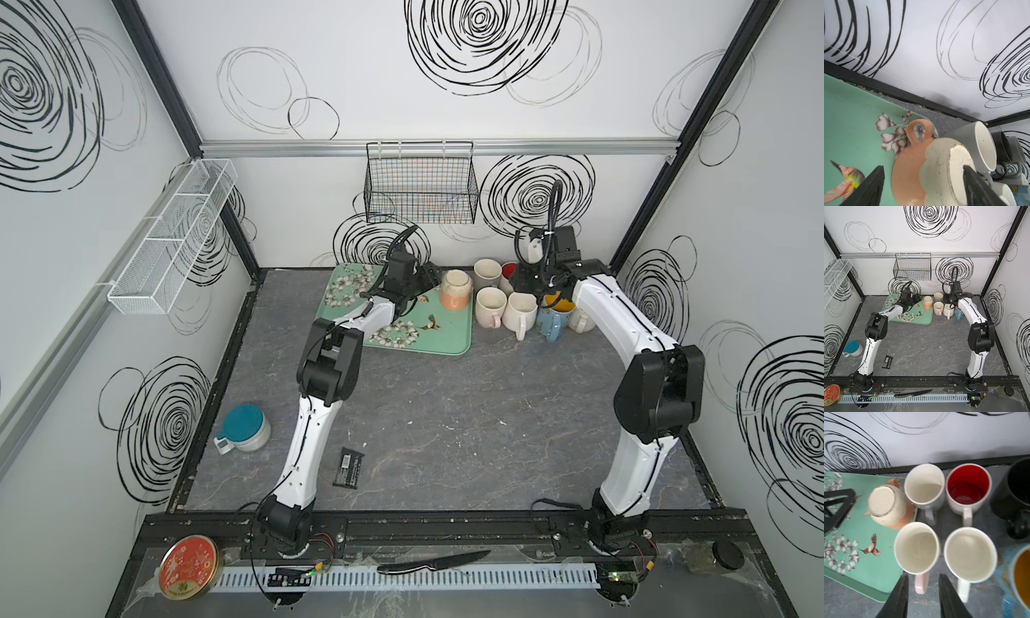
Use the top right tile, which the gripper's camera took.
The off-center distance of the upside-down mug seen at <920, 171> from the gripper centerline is 0.4 cm left.
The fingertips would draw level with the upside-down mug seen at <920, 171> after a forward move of 2.2 cm.
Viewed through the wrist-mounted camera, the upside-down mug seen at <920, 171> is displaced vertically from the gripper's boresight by 3.4 cm down.
